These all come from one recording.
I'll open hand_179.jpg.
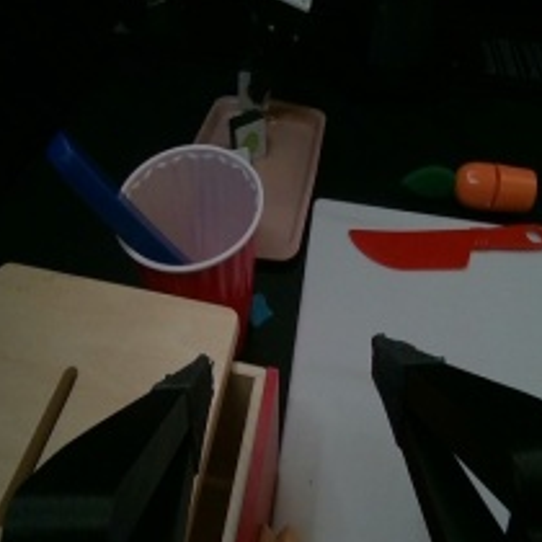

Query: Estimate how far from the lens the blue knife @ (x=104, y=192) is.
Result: ~20.7 centimeters.
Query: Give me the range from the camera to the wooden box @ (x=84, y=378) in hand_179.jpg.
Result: ~17.9 centimeters.
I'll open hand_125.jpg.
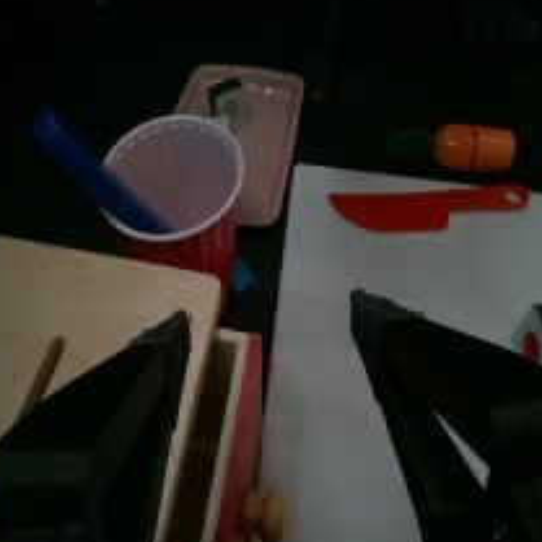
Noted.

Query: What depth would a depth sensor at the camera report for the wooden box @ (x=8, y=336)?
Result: ~18.4 centimeters.
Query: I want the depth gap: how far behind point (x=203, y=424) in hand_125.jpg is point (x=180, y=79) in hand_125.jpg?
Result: ~23.5 centimeters.
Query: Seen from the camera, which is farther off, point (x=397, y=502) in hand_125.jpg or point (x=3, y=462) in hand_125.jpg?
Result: Point (x=397, y=502) in hand_125.jpg.
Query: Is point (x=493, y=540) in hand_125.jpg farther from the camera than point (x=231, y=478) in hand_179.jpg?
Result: Nope.
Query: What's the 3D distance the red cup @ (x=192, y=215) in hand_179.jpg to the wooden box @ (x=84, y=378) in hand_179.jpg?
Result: ~13.4 centimeters.
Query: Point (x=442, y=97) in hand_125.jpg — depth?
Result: ~44.8 centimeters.
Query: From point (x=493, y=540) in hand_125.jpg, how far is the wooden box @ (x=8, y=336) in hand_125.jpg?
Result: ~19.7 centimeters.
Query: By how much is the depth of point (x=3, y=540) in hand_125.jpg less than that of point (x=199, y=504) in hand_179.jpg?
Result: 16.8 centimeters.
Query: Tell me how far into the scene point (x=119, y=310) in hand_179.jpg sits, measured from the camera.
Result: ~19.9 centimeters.
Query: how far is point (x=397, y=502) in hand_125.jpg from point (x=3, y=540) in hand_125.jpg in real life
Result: ~22.4 centimeters.
